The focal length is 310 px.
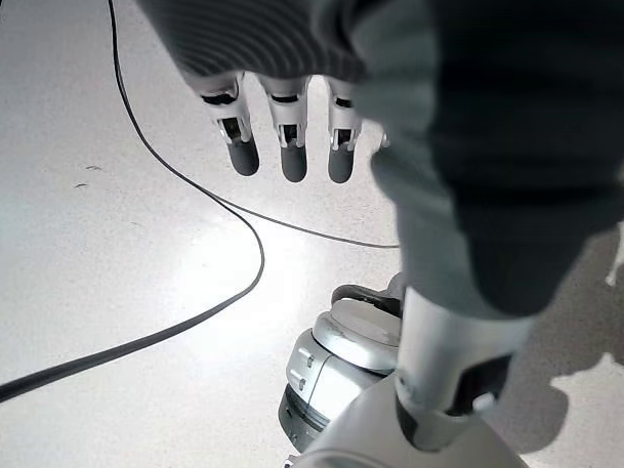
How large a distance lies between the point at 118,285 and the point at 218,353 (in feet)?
0.850

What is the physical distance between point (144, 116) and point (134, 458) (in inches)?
27.45

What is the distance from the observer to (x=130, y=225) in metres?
0.651

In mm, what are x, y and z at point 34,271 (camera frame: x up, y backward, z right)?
(-86, -700, -614)

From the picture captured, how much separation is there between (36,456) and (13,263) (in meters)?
0.440

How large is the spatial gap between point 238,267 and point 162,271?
0.531ft

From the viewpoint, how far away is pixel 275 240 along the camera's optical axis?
58.8cm

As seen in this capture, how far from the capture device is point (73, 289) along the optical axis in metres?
0.675

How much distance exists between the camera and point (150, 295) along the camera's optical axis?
63.3cm

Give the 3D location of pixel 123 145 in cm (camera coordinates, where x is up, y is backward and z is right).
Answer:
(17.6, -66.5, -38.2)

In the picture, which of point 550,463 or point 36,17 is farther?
point 36,17

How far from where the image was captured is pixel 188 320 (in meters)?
0.612

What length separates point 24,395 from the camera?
2.272 feet

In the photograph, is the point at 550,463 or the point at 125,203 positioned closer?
the point at 550,463

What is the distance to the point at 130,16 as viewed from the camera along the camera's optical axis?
0.677 meters

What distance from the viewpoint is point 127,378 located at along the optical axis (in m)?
0.636

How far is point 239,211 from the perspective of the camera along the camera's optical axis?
0.605m

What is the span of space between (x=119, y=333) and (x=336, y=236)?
0.495m

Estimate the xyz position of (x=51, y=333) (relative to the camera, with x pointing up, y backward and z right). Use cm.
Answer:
(-21.9, -68.2, -57.1)

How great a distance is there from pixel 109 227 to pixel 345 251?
19.38 inches
